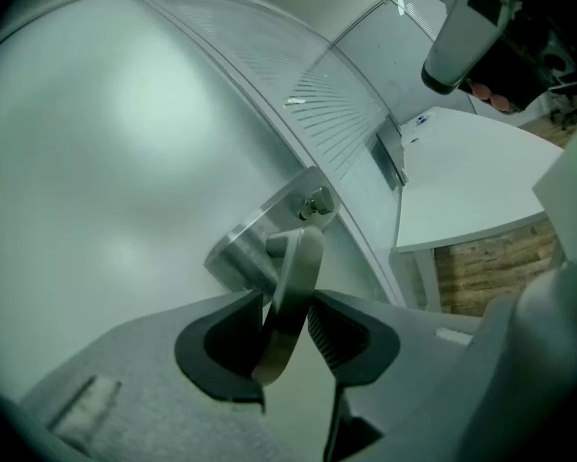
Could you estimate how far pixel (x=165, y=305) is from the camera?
Looks like 10.7 cm.
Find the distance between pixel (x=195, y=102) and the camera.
Estimated at 14.3 cm.
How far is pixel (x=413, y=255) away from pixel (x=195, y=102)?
Straight line: 58.8 cm.
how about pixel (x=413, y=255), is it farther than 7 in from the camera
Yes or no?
Yes
